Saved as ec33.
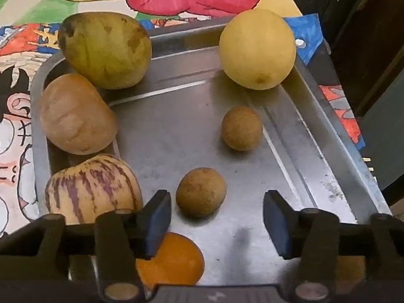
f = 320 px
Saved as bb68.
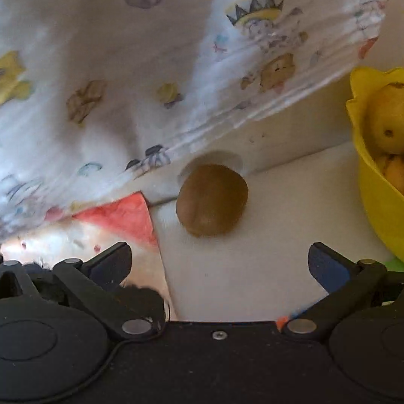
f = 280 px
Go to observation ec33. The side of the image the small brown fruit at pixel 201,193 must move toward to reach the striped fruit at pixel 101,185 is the left.
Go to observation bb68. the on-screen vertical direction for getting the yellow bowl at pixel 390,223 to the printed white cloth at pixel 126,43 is up
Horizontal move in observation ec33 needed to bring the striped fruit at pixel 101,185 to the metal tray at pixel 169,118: right.
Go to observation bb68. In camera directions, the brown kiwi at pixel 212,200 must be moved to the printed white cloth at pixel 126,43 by 0.05 m to the left, 0.10 m up and 0.07 m back.
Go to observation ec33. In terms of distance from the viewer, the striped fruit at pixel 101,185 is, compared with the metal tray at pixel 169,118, closer.
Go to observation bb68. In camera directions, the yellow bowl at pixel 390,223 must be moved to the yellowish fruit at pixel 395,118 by 0.01 m to the right, 0.08 m up and 0.01 m forward.
